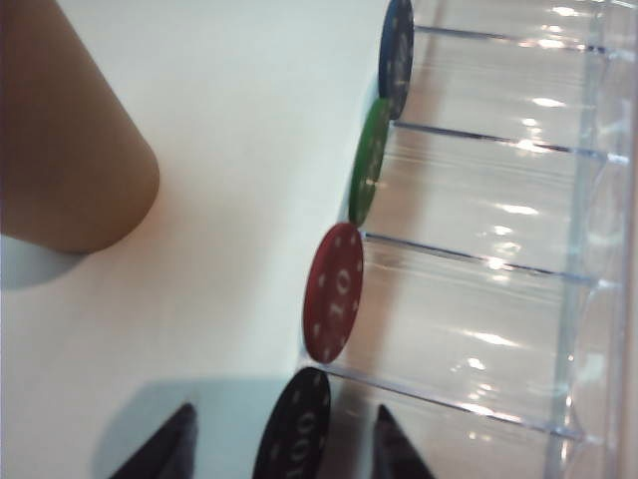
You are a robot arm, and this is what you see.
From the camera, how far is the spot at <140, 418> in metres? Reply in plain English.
It's about 0.137 metres away.
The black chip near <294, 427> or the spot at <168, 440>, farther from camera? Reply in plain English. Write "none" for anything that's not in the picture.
I'd go with the black chip near <294, 427>.
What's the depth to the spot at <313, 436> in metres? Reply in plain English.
The camera is 0.116 metres from the spot at <313, 436>.
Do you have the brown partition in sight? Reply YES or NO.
NO
